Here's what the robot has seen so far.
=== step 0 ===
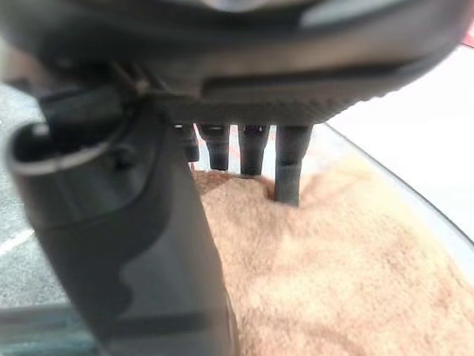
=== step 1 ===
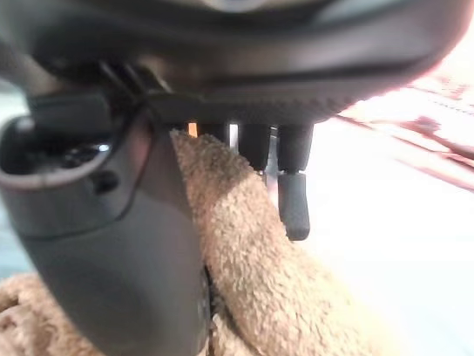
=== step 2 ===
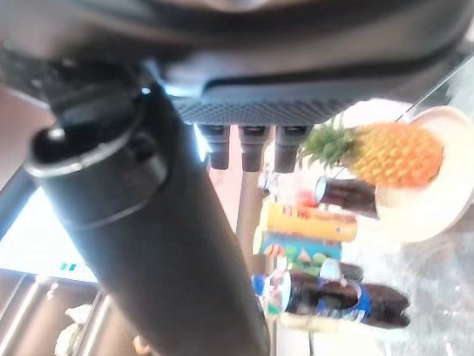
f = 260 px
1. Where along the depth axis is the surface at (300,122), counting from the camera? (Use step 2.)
The surface at (300,122) sits about 8.7 cm away.
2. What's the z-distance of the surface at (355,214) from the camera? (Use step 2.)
It's roughly 56.6 cm from the lens.
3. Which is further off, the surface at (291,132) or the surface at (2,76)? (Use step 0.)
That's the surface at (291,132).
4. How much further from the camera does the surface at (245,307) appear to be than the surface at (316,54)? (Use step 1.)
Roughly 2.9 cm farther from the camera.
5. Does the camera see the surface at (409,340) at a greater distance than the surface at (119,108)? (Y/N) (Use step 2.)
Y
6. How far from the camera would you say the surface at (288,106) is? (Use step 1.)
Somewhere near 6.6 cm.
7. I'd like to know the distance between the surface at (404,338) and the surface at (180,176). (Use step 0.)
14.8 cm or so.
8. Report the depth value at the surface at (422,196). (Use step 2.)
The camera is 36.9 cm from the surface at (422,196).
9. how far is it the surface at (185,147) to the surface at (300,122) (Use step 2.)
Roughly 4.0 cm.
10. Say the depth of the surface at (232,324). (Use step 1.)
Estimated at 8.2 cm.
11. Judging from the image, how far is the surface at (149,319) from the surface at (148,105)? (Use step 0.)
Around 5.5 cm, point to point.
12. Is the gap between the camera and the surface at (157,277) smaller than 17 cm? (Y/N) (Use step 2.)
Y
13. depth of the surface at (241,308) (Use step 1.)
That's 7.8 cm.
